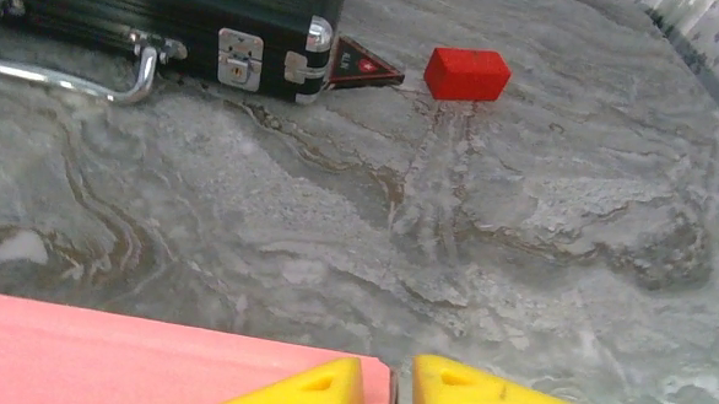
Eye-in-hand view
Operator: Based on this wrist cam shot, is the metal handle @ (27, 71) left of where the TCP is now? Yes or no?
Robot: yes
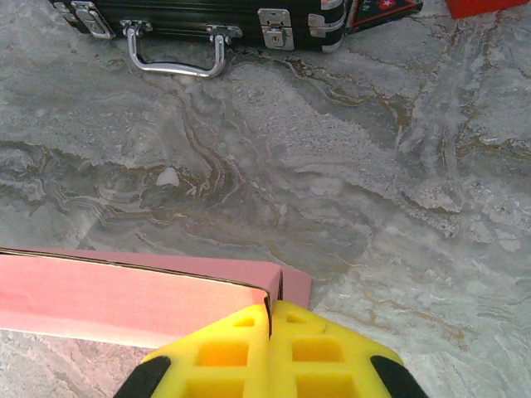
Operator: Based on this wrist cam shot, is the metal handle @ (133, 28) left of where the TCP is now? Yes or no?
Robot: yes
